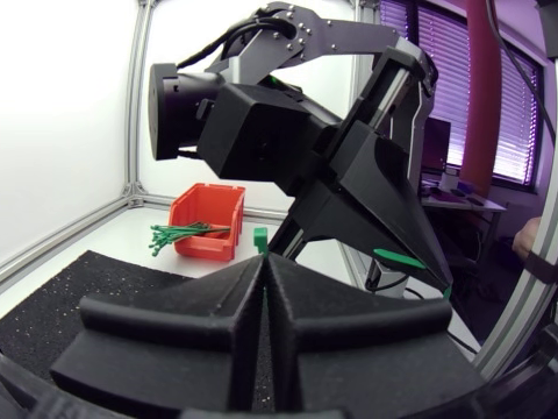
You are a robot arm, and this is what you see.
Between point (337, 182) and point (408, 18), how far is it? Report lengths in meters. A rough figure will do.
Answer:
2.93 m
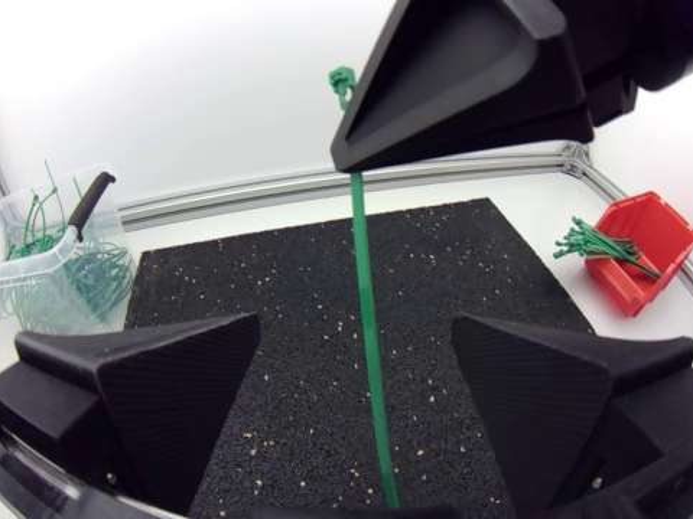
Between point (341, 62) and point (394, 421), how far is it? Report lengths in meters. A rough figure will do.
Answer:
0.50 m
